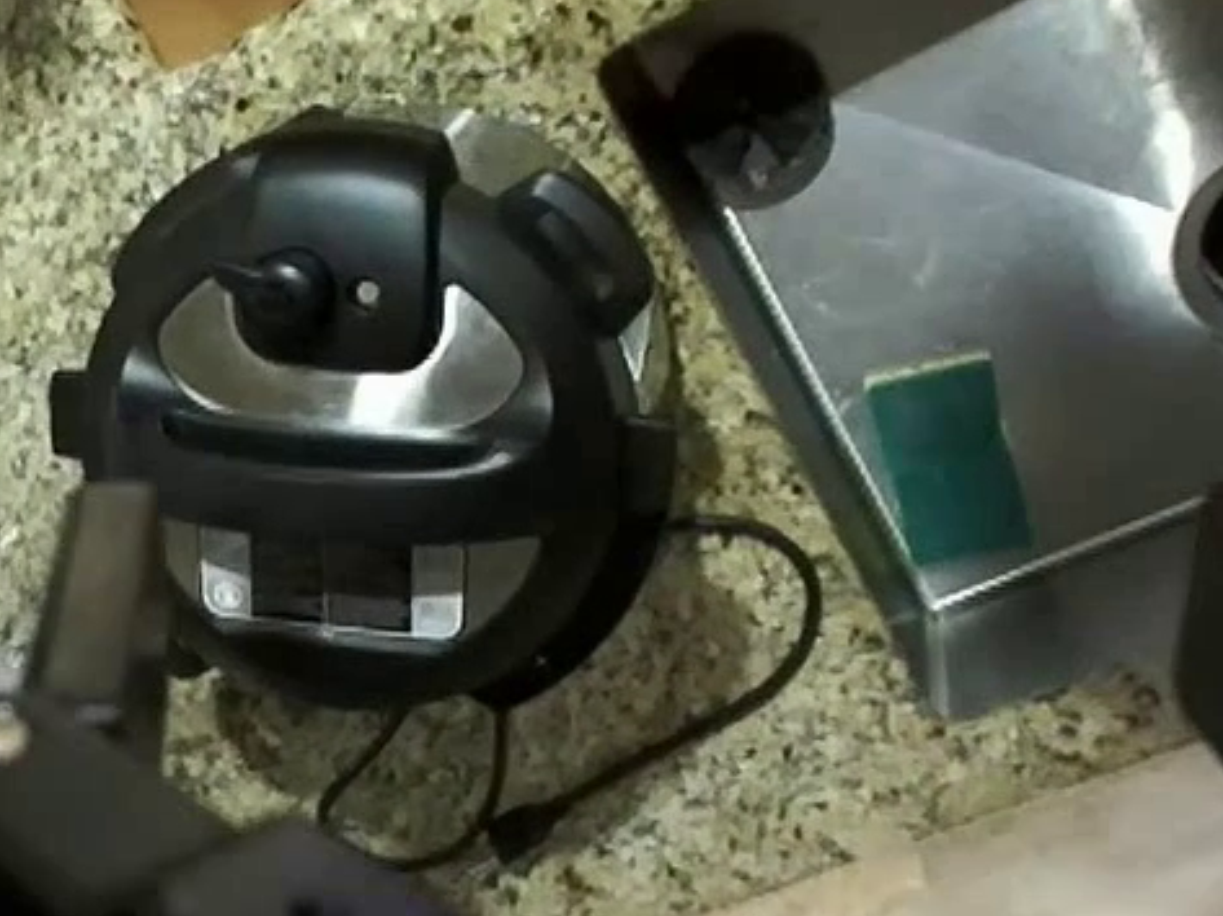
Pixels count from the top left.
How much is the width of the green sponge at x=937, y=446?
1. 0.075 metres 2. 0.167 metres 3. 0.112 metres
1
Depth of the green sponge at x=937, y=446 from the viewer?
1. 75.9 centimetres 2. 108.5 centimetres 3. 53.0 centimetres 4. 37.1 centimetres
2
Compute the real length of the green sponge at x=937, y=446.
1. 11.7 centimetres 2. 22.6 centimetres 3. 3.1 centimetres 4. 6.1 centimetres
1
